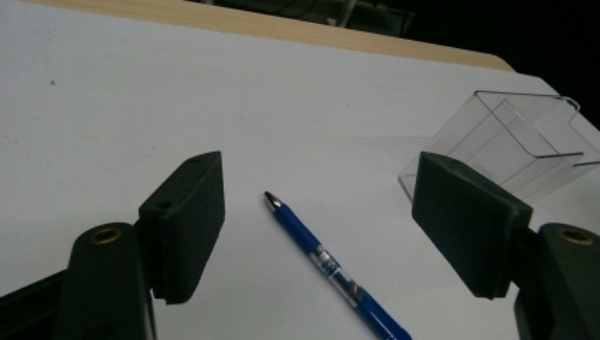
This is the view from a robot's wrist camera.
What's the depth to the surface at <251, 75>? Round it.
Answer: I'd say 12 inches.
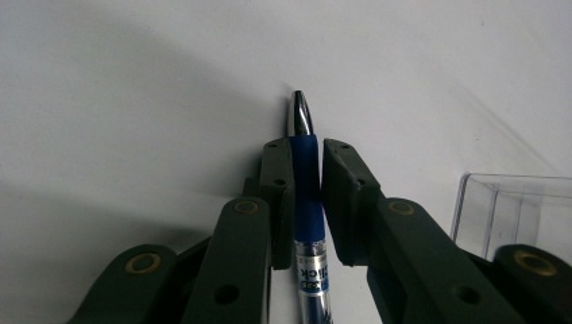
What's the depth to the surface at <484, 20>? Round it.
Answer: I'd say 7 inches.
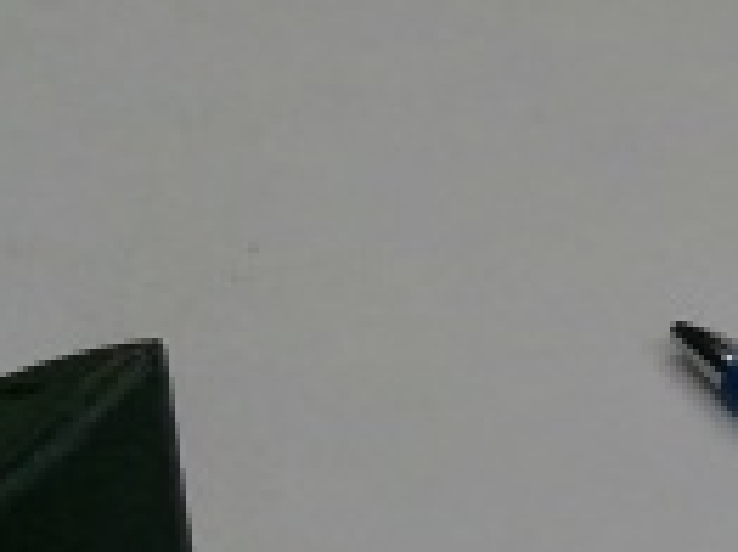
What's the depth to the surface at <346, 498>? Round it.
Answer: I'd say 9 inches.
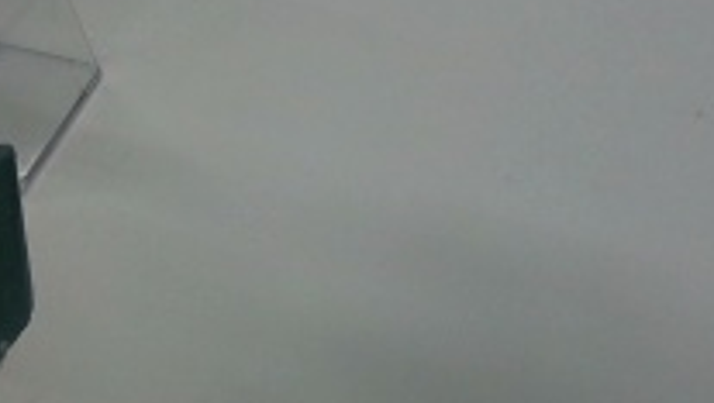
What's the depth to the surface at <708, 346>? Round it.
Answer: I'd say 7 inches.
